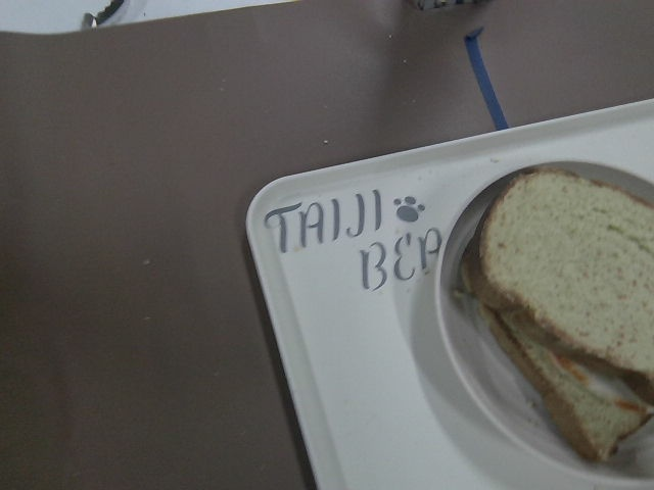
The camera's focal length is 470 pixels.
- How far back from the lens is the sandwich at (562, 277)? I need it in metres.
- Approx. 0.270 metres
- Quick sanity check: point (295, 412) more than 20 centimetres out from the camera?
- Yes
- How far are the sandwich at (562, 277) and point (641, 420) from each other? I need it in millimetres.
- Approx. 89 millimetres
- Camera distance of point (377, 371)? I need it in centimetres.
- Approx. 27.5 centimetres
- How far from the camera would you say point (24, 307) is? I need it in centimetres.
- Approx. 27.6 centimetres
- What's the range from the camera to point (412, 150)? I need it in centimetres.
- Approx. 31.7 centimetres
